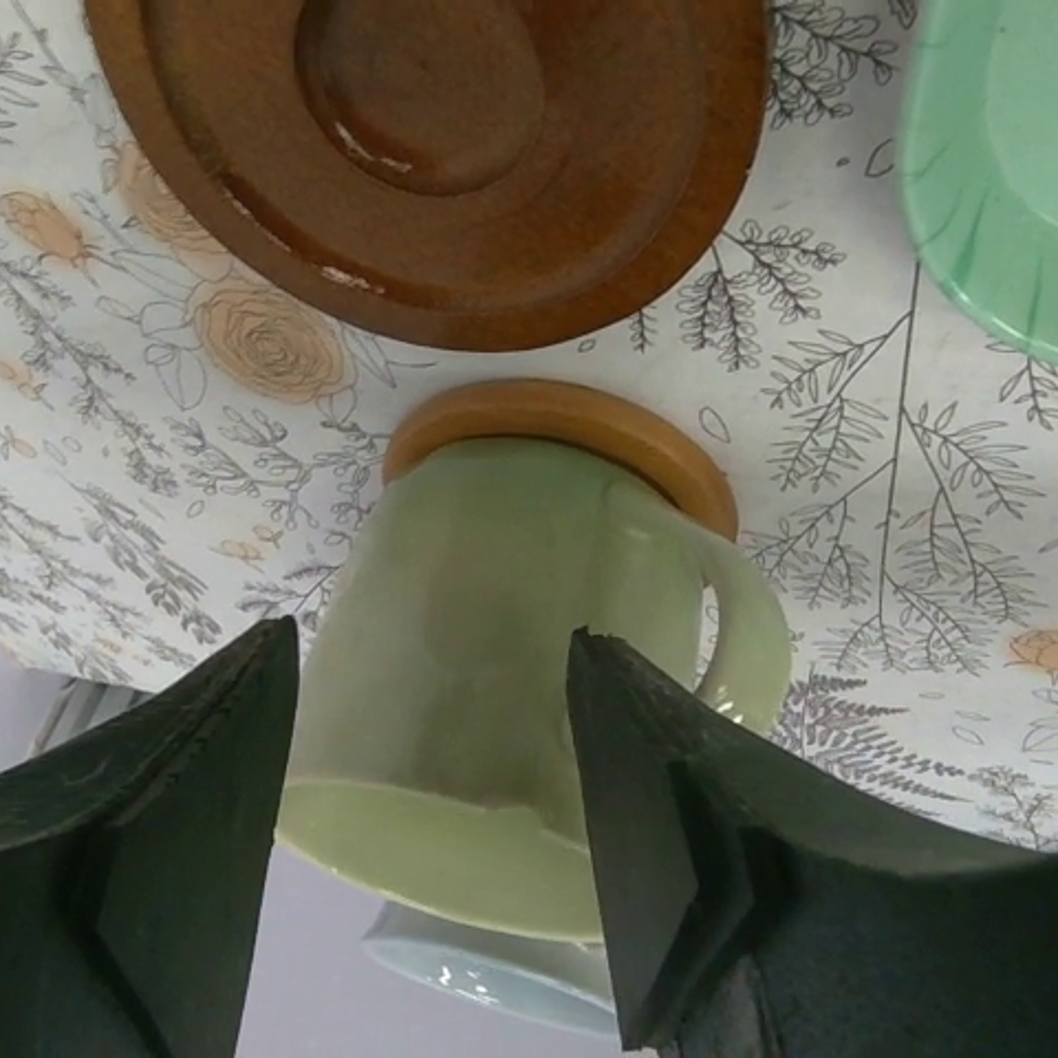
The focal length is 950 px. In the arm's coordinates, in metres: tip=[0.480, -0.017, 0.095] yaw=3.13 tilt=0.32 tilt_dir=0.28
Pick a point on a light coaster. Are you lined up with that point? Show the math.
Light coaster: pixel (569, 426)
Spot straight below the gripper: (547, 357)
Error right in the picture ≈ 0.006 m
Error up in the picture ≈ -0.022 m
Picture right, in the arm's axes = (cos(yaw), sin(yaw)) = (cos(3.13), sin(3.13)) = (-1.000, 0.012)
Picture up, in the arm's axes = (-sin(yaw), cos(yaw)) = (-0.012, -1.000)
Move = error right × picture right + error up × picture up = 0.006 × (-1.000, 0.012) + (-0.022) × (-0.012, -1.000) = (-0.006, 0.022) m
Target = tip + move = (0.480, -0.017) + (-0.006, 0.022) = (0.474, 0.005) m
Distance to move = √((-0.006)² + 0.022²) = 0.023 m
Lined up (within 0.02 m)? 0.023 ≥ 0.02, so no
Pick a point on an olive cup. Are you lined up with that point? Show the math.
Olive cup: pixel (483, 730)
Spot straight below the gripper: (547, 357)
Error right in the picture ≈ 0.008 m (measured in the arm's xy plane; from this camera angle, the point appears left of the landing spot)
Error up in the picture ≈ -0.028 m
Picture right, in the arm's axes = (cos(yaw), sin(yaw)) = (cos(3.13), sin(3.13)) = (-1.000, 0.012)
Picture up, in the arm's axes = (-sin(yaw), cos(yaw)) = (-0.012, -1.000)
Move = error right × picture right + error up × picture up = 0.008 × (-1.000, 0.012) + (-0.028) × (-0.012, -1.000) = (-0.008, 0.028) m
Target = tip + move = (0.480, -0.017) + (-0.008, 0.028) = (0.472, 0.011) m
Distance to move = √((-0.008)² + 0.028²) = 0.029 m
Lined up (within 0.02 m)? 0.029 ≥ 0.02, so no
